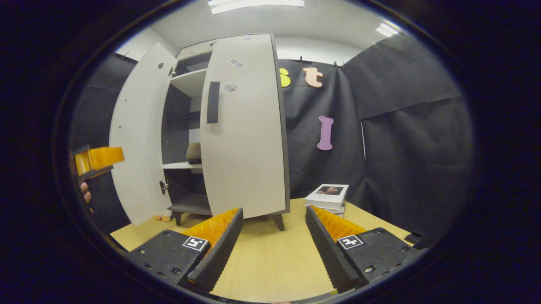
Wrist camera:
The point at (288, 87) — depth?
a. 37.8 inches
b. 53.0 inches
a.
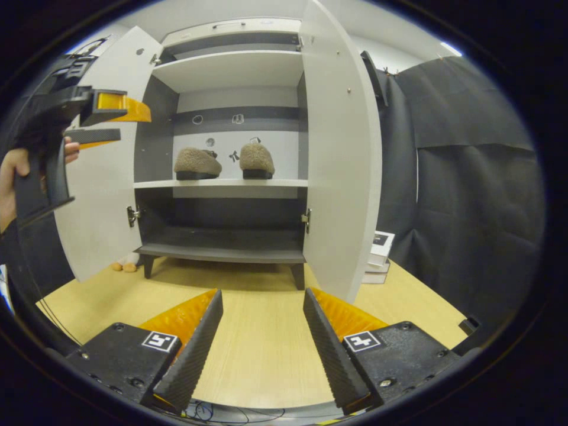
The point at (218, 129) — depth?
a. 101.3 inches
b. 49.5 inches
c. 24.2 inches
c.
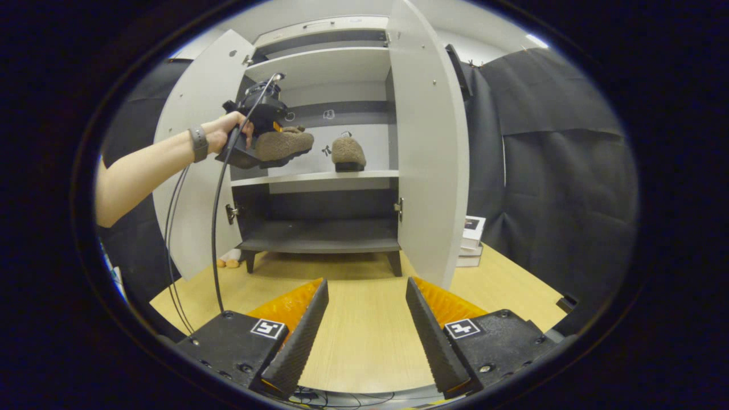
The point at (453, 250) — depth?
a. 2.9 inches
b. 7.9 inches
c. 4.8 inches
b.
